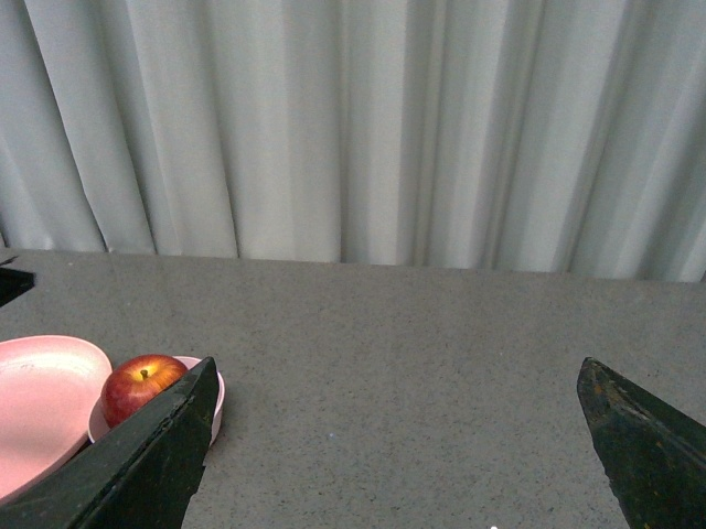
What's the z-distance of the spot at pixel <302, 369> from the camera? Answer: Approximately 517 millimeters.
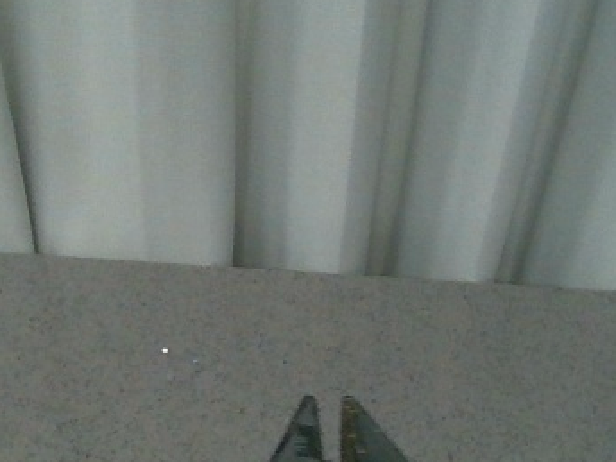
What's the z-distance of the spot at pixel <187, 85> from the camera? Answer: Approximately 536 millimeters.
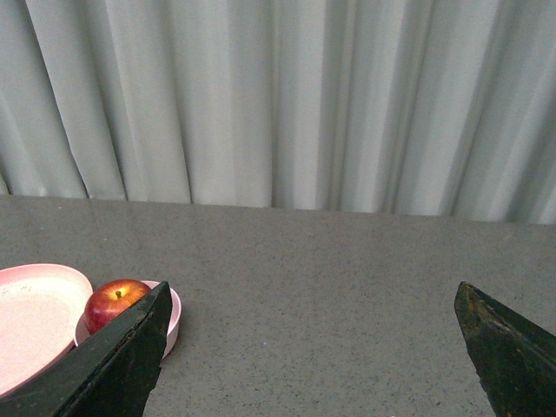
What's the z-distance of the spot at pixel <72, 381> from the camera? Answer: Approximately 63 millimeters.
